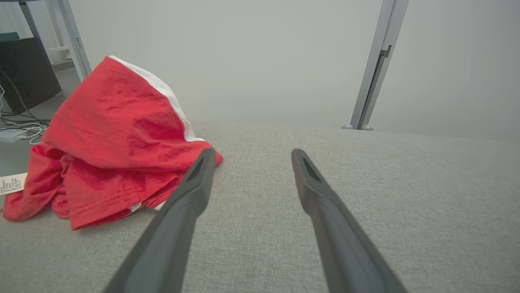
The width of the garment is 19 cm.
The range from the camera to the garment is 19 cm.
